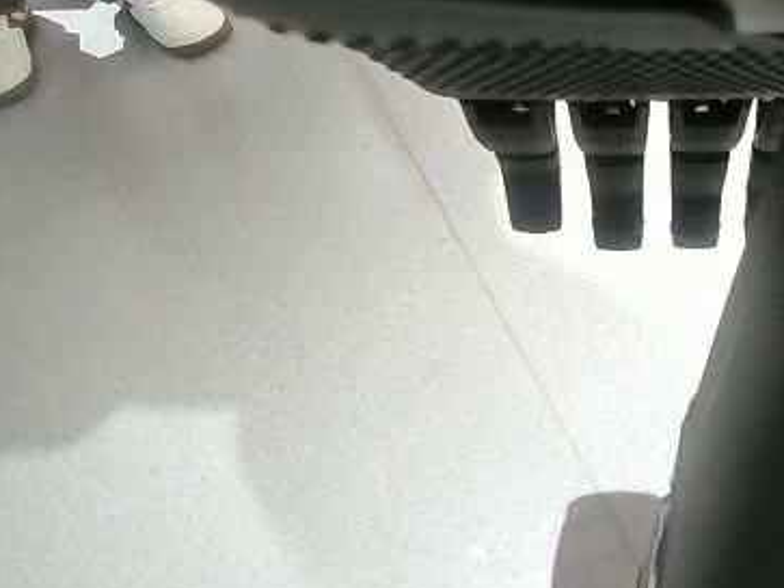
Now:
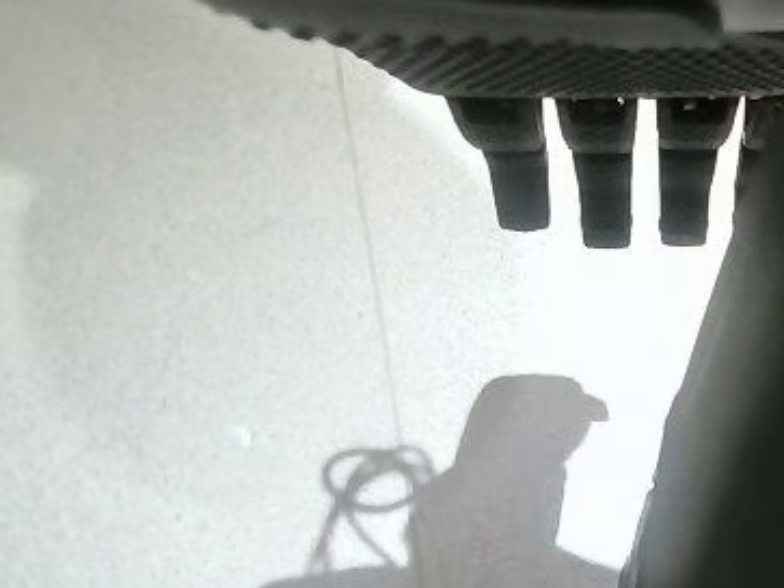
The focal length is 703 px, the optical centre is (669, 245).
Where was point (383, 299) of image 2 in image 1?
[554, 403]
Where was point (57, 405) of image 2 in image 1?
[317, 575]
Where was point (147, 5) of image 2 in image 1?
[278, 223]
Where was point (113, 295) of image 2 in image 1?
[332, 468]
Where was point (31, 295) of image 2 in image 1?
[265, 488]
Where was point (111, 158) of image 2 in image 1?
[291, 356]
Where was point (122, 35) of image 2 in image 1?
[266, 254]
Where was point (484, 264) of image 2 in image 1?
[628, 348]
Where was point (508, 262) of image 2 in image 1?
[647, 340]
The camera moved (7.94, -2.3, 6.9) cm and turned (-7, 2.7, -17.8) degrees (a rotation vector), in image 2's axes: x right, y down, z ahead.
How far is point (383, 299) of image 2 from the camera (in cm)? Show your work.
In image 1: (554, 403)
Lens distortion: small
Without the rotation = (554, 403) rotated by (7, -2.7, 17.8) degrees = (493, 270)
Disparity in x = 493 - 383 = 110 px
Pixels from centre = 493 - 669 = -176 px
Depth = (focal length × move right - pixels from centre × move ahead) / disparity = (703 × 7.94 - (-176) × 6.9) / 110 = (5581.82 - (-1214.4)) / 110 = 6796.22 / 110 = 61.8 cm
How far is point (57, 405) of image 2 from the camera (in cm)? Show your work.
In image 1: (317, 575)
Lens distortion: small
Without the rotation = (317, 575) rotated by (7, -2.7, 17.8) degrees = (219, 360)
Disparity in x = 219 - 57 = 162 px
Pixels from centre = 219 - 669 = -450 px
Depth = (focal length × move right - pixels from centre × move ahead) / disparity = (703 × 7.94 - (-450) × 6.9) / 162 = (5581.82 - (-3105)) / 162 = 8686.82 / 162 = 53.6 cm
